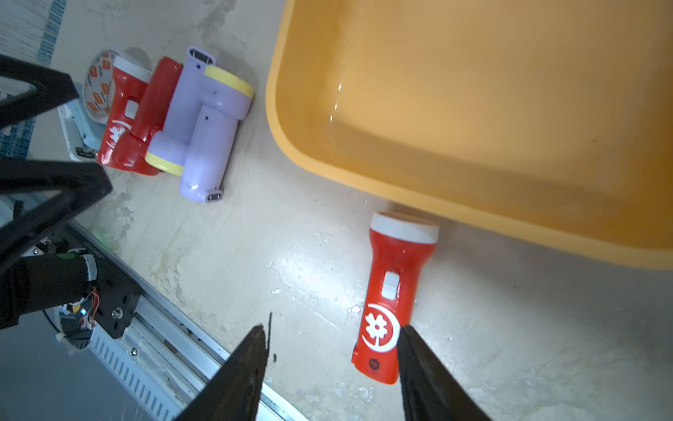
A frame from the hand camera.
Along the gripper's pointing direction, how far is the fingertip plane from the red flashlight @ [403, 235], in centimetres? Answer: I'd say 7.3 cm.
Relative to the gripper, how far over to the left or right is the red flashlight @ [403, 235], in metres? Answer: 0.047 m right or so.
